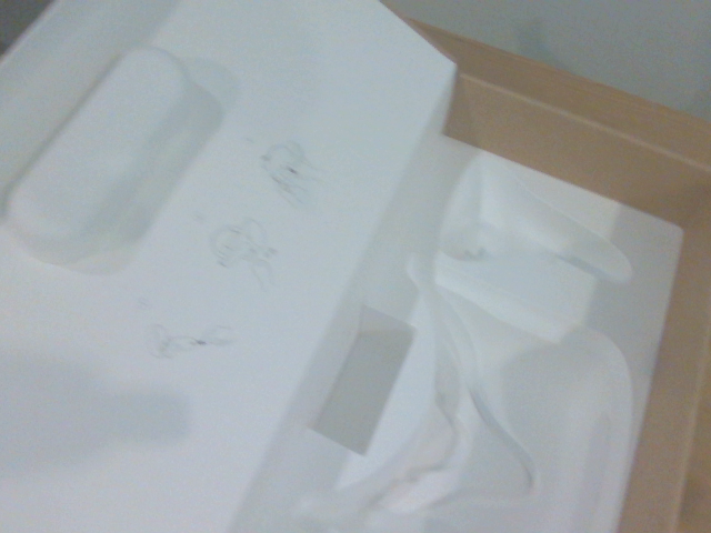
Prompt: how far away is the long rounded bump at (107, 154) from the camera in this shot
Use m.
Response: 0.296 m.

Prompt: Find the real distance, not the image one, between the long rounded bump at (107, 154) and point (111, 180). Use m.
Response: 0.012 m.

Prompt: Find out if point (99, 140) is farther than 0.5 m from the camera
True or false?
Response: False.

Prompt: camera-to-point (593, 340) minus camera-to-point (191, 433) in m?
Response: 0.197 m.

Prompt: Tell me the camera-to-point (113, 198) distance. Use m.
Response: 0.294 m.

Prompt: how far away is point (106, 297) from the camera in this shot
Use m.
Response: 0.302 m.

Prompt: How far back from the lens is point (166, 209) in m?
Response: 0.318 m.

